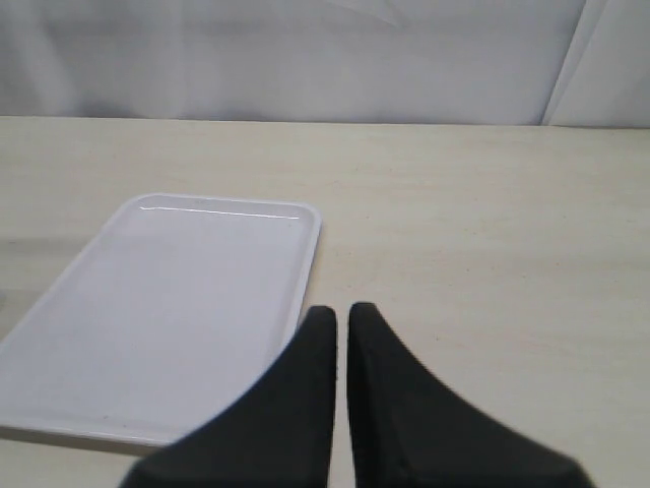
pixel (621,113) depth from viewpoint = 66.1 cm.
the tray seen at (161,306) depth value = 40.1 cm.
